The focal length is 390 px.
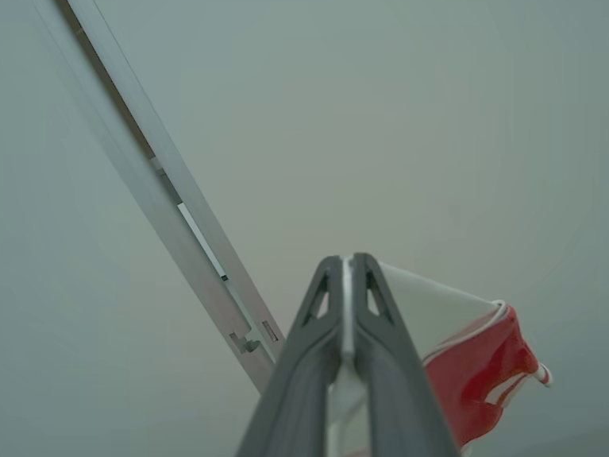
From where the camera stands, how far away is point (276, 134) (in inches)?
18.86

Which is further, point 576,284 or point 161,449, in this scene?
point 161,449

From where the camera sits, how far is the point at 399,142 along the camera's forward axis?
18.15 inches

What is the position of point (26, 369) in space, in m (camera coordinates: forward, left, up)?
(0.620, 0.429, -0.219)

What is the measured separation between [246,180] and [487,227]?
1.004 ft

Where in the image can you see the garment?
(476, 363)

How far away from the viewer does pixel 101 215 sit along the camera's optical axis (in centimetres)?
53.1

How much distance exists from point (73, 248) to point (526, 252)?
597mm

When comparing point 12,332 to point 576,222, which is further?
point 12,332

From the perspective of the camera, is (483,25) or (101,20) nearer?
(483,25)

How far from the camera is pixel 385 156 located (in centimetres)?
46.8

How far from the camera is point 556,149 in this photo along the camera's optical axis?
43.7cm

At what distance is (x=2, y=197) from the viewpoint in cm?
54.0

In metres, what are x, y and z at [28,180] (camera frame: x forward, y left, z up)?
(0.529, 0.357, 0.062)

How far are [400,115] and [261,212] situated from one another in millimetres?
208

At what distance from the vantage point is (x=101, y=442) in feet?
2.11

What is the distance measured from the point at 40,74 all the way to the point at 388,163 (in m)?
0.43

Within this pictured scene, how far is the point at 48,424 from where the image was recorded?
646 mm
